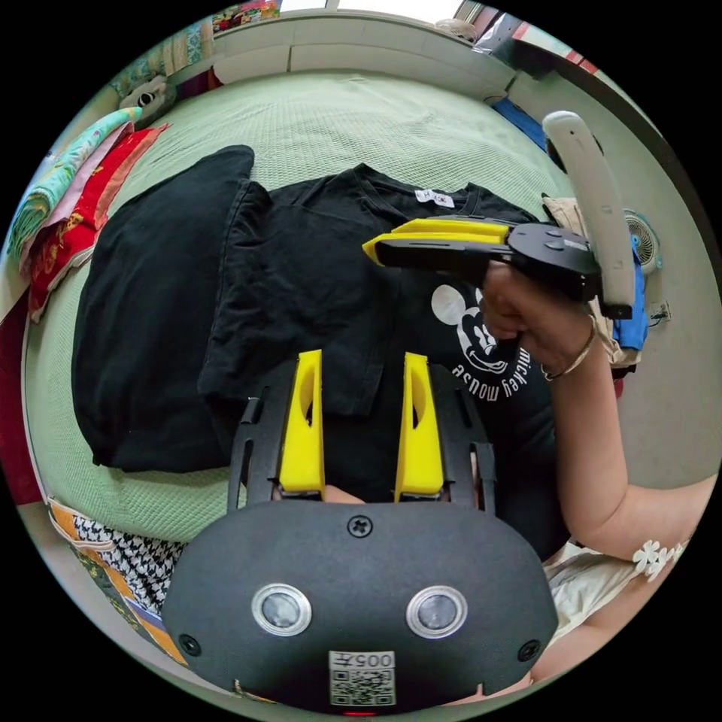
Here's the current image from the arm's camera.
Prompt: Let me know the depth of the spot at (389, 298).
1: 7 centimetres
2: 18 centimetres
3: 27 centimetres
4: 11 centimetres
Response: 3

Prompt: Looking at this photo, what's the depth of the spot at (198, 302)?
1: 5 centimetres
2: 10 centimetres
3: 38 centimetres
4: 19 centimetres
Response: 4

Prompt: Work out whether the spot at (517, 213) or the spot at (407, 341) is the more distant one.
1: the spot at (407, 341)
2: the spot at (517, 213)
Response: 2

